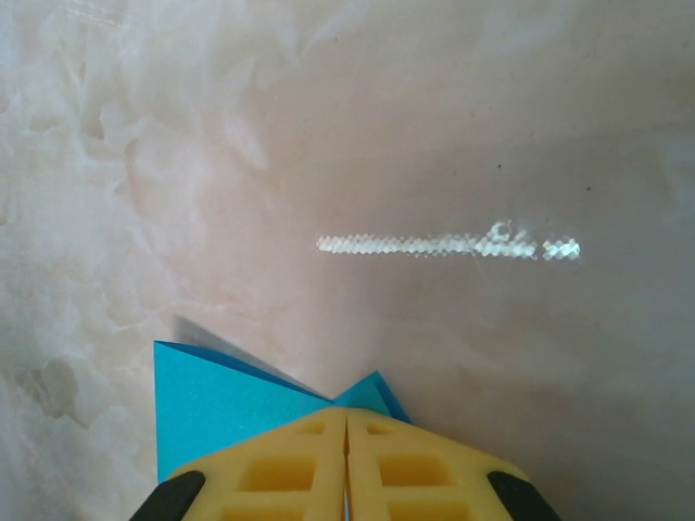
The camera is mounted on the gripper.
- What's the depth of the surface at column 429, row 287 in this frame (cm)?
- approximately 8.3 cm
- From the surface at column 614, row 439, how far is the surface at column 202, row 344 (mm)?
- approximately 100 mm
